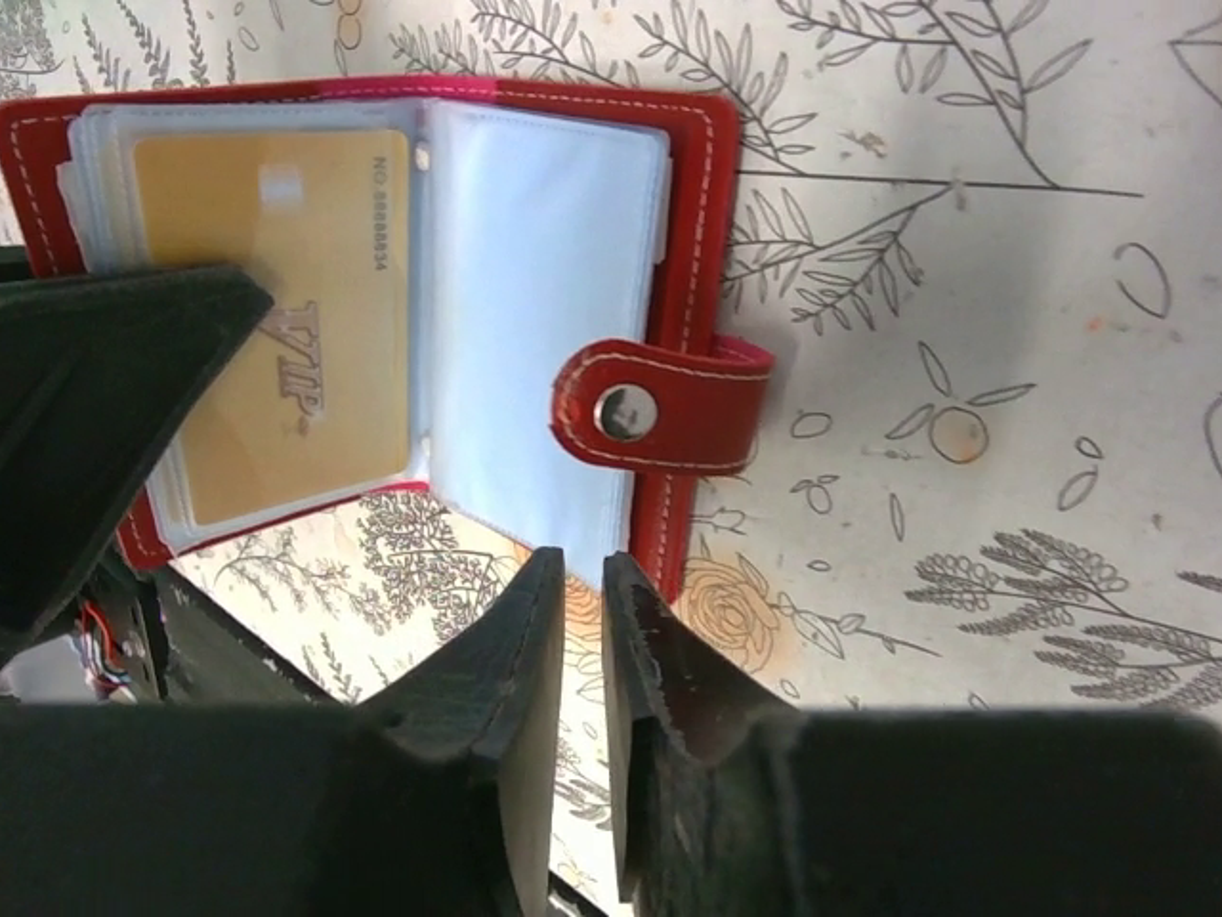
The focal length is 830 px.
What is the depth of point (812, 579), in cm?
15.9
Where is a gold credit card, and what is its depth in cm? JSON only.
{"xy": [277, 201], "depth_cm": 16.4}
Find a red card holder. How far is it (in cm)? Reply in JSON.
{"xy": [682, 381], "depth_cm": 14.3}
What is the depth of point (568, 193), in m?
0.16
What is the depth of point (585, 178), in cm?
15.7
